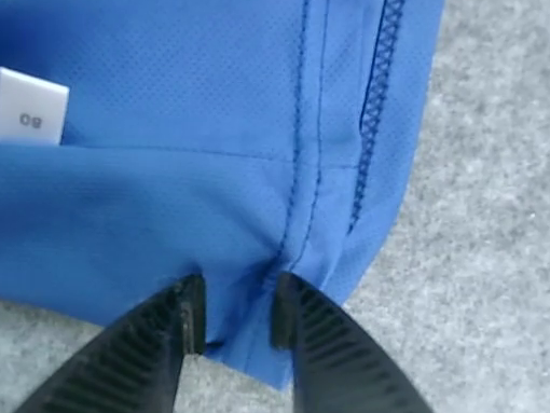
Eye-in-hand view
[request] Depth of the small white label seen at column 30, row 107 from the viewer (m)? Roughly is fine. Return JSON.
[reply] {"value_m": 0.11}
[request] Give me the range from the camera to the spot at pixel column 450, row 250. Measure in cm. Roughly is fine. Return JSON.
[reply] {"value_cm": 14}
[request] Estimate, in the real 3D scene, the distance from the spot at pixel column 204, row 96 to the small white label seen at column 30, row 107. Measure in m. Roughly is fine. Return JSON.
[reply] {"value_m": 0.04}
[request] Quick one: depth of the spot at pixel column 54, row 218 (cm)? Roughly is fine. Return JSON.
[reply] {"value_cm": 11}
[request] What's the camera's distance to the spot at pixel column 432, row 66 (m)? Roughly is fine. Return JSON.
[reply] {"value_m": 0.13}
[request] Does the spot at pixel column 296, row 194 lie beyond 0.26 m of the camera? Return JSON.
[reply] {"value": false}
